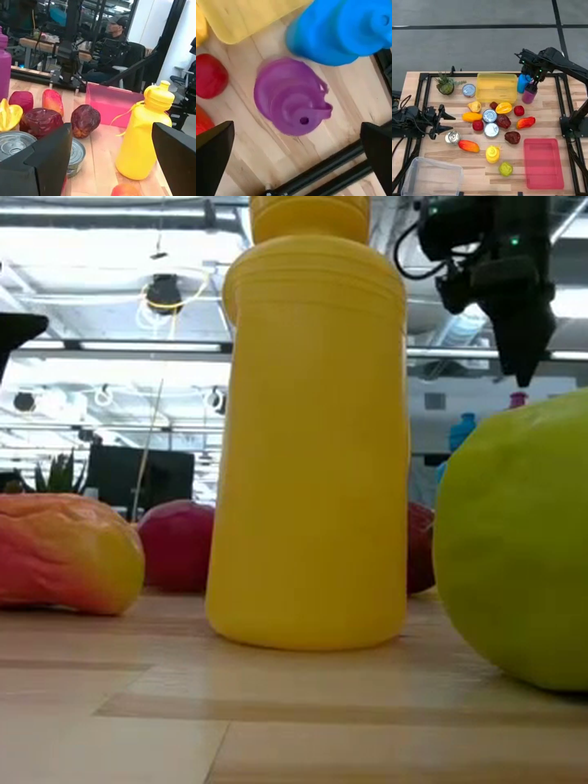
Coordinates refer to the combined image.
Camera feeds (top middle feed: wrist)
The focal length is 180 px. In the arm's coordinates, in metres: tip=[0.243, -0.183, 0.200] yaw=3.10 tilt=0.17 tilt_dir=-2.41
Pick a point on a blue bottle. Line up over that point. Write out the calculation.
Blue bottle: pixel (341, 29)
Going straight down, the gripper lands at: (283, 103)
Gap right in the picture: about 0.037 m
Gap up in the picture: about 0.063 m
Picture right, in the arm's axes = (cos(yaw), sin(yaw)) = (cos(3.10), sin(3.10)) = (-0.999, 0.042)
Picture up, in the arm's axes = (-sin(yaw), cos(yaw)) = (-0.042, -0.999)
Move = gap right * picture right + gap up * picture up = 0.037 * (-0.999, 0.042) + 0.063 * (-0.042, -0.999) = (-0.040, -0.061) m
New position = tip + move = (0.243, -0.183) + (-0.040, -0.061) = (0.203, -0.244) m
Length of the move = sqrt((-0.040)^2 + (-0.061)^2) = 0.073 m
Already lined up (within 0.02 m)? 0.073 >= 0.02, so no
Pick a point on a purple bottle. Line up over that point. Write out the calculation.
Purple bottle: pixel (292, 103)
Going straight down, the gripper lands at: (283, 103)
Gap right in the picture: about 0.008 m
Gap up in the picture: about 0.000 m
Picture right, in the arm's axes = (cos(yaw), sin(yaw)) = (cos(3.10), sin(3.10)) = (-0.999, 0.042)
Picture up, in the arm's axes = (-sin(yaw), cos(yaw)) = (-0.042, -0.999)
Move = gap right * picture right + gap up * picture up = 0.008 * (-0.999, 0.042) + 0.000 * (-0.042, -0.999) = (-0.008, 0.000) m
New position = tip + move = (0.243, -0.183) + (-0.008, 0.000) = (0.235, -0.183) m
Length of the move = sqrt((-0.008)^2 + 0.000^2) = 0.008 m
Already lined up (within 0.02 m)? 0.008 < 0.02, so yes
